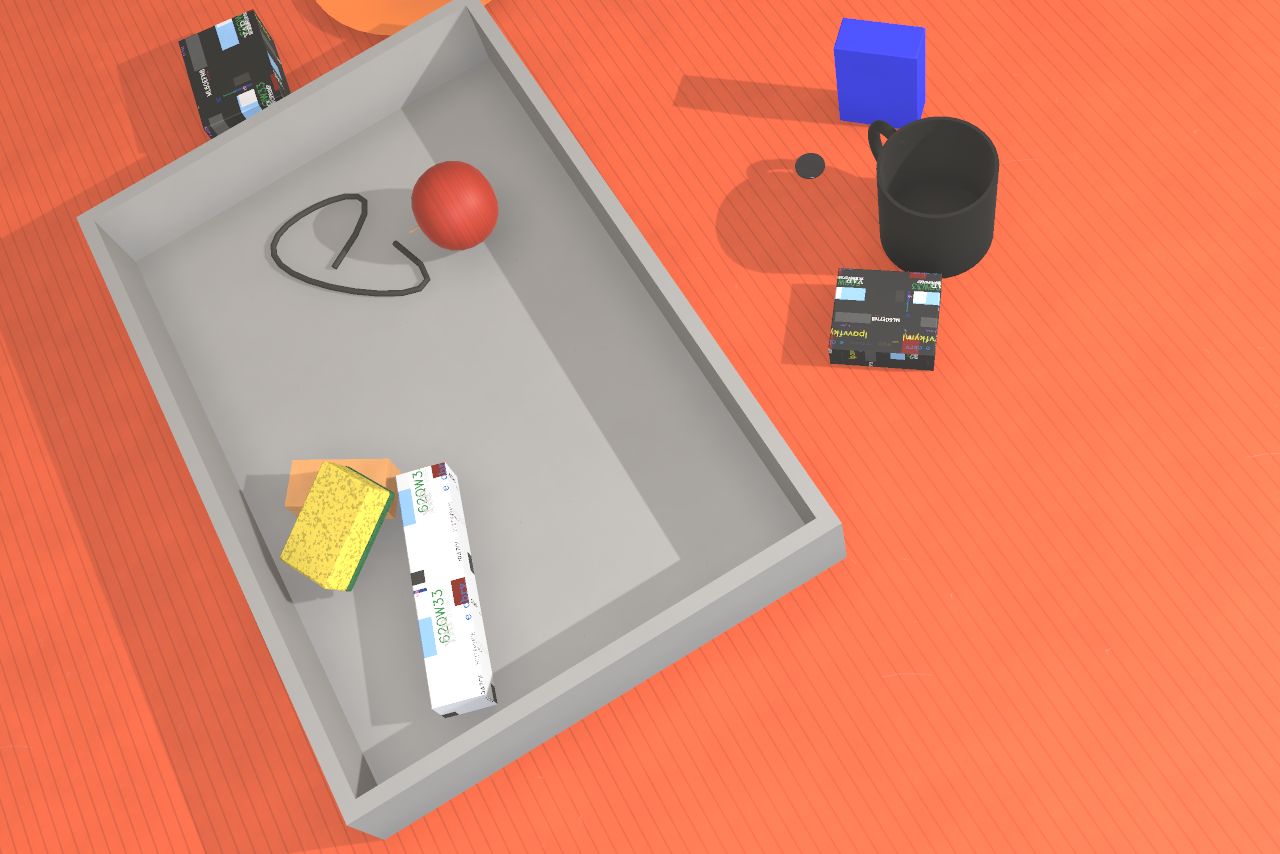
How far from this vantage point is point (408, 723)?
3.471 feet

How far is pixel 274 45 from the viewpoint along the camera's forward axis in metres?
1.355

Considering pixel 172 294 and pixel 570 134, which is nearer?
pixel 570 134

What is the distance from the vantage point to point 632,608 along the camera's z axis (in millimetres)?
1062

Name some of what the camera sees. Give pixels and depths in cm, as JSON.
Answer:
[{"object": "box", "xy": [885, 319], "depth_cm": 109.2}]

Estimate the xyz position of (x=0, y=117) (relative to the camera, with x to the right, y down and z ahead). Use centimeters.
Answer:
(-63.3, -30.7, 138.9)

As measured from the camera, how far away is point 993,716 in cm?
98.5

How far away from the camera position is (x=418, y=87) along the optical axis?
4.225 feet

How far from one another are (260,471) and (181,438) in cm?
8.0

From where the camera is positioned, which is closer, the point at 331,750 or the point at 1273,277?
the point at 331,750

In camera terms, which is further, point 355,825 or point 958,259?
point 958,259

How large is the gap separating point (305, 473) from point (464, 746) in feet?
0.930

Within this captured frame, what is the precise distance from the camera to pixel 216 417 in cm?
119.9

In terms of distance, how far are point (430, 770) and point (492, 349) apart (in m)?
0.368

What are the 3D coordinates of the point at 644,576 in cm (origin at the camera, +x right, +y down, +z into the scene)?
(0.3, 11.4, 107.0)

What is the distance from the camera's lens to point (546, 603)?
1076mm

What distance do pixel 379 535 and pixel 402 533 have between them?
19 millimetres

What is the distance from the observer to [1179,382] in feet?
3.469
